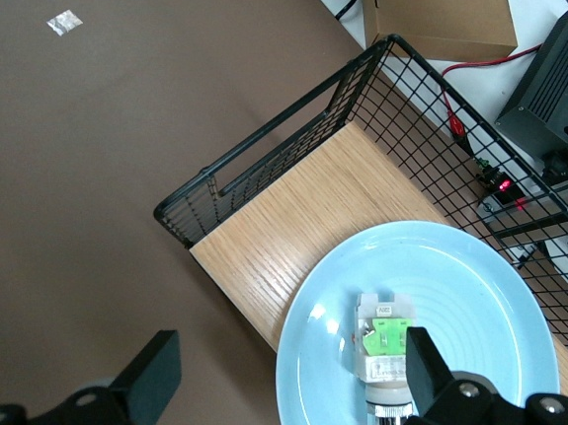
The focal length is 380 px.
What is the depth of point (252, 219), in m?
0.258
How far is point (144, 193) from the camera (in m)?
0.404
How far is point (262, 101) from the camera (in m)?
0.458
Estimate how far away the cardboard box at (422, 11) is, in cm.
52.0
